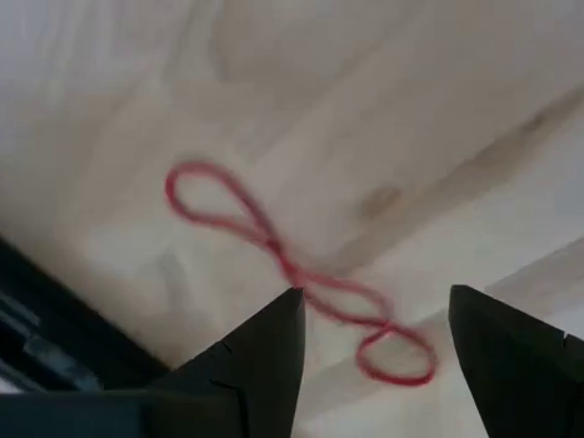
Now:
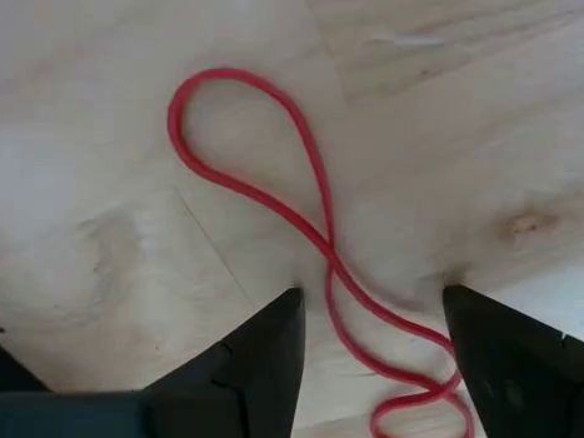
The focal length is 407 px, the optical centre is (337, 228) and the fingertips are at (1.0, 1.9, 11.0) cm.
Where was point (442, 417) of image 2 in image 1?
[402, 351]
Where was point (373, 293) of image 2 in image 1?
[317, 268]
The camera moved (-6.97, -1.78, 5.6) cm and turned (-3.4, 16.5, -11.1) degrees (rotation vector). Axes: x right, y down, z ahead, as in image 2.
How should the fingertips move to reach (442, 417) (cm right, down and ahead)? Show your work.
Match in image 1: (402, 351)
Lens distortion: small
With the camera's turn undone = (402, 351) rotated by (3.4, -16.5, 11.1) degrees = (262, 324)
Parallax in x = 262 - 442 = -180 px
Pixels from centre = 262 - 337 = -75 px
Depth = (focal length * move right - pixels from centre * move ahead) / parallax = (407 * (-6.97) - (-75) * 5.6) / (-180) = (-2836.79 - (-420)) / (-180) = -2416.79 / (-180) = 13.4 cm
Right of the camera = (x - centre x) * depth / focal length = (442 - 337) * 13.4 / 407 = 3.5 cm
Down from the camera = (y - centre y) * depth / focal length = (417 - 228) * 13.4 / 407 = 6.2 cm
From the fingertips = (right, down, depth) - fingertips = (3.5, 6.2, 13.4) - (1.0, 1.9, 11.0) = (2.5, 4.3, 2.4) cm
Would the fingertips close on that exact spot? no
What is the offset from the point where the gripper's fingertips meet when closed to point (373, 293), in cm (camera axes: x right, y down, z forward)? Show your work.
Match in image 1: (317, 268)
Lens distortion: small
With the camera's turn undone = (317, 268) rotated by (3.4, -16.5, 11.1) degrees = (190, 229)
Parallax in x = 190 - 373 = -183 px
Pixels from centre = 190 - 337 = -147 px
Depth = (focal length * move right - pixels from centre * move ahead) / parallax = (407 * (-6.97) - (-147) * 5.6) / (-183) = (-2836.79 - (-823.2)) / (-183) = -2013.59 / (-183) = 11.0 cm
Right of the camera = (x - centre x) * depth / focal length = (373 - 337) * 11.0 / 407 = 1.0 cm
Down from the camera = (y - centre y) * depth / focal length = (293 - 228) * 11.0 / 407 = 1.8 cm
From the fingertips = (right, down, depth) - fingertips = (1.0, 1.8, 11.0) - (1.0, 1.9, 11.0) = (0.0, -0.1, 0.0) cm
Would the fingertips close on that exact spot? yes
